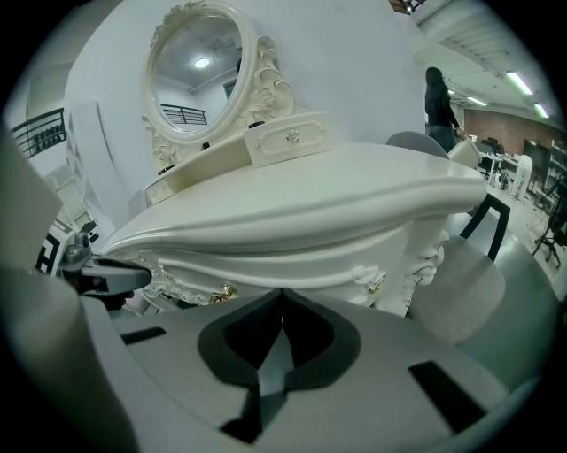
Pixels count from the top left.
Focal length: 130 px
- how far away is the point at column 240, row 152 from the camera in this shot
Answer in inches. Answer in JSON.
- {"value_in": 14.3}
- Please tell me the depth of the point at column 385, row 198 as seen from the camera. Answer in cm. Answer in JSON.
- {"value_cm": 6.5}
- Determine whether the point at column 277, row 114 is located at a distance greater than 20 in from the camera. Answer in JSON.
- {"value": false}
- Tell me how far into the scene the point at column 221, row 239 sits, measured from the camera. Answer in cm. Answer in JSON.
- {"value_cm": 8.6}
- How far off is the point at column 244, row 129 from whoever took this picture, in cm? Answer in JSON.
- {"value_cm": 38.9}
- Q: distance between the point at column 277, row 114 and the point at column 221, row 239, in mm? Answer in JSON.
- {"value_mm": 447}
